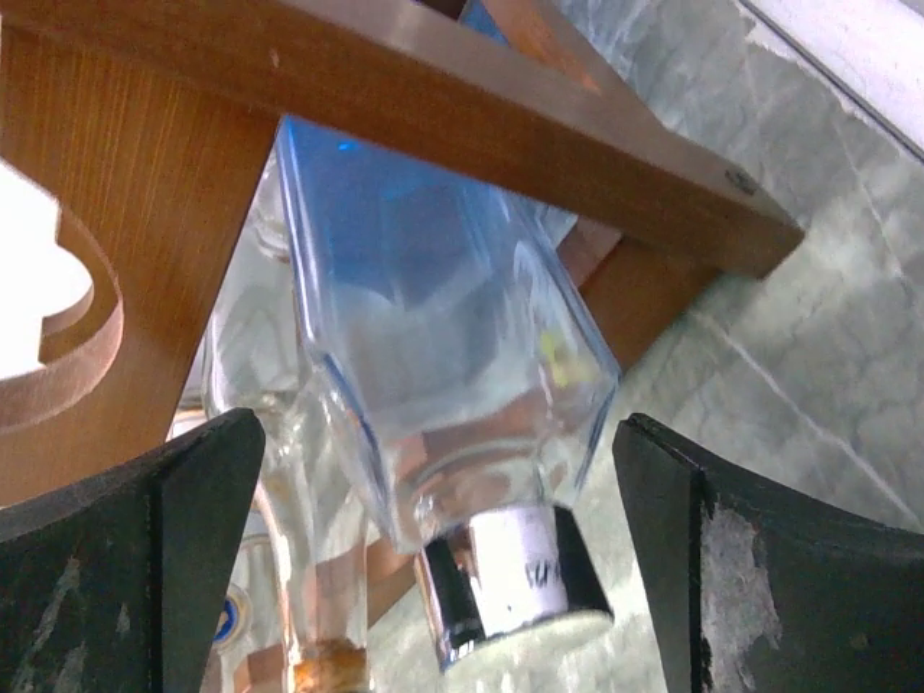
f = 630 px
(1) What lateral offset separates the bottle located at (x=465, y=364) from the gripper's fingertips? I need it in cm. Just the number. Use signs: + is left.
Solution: -0.7
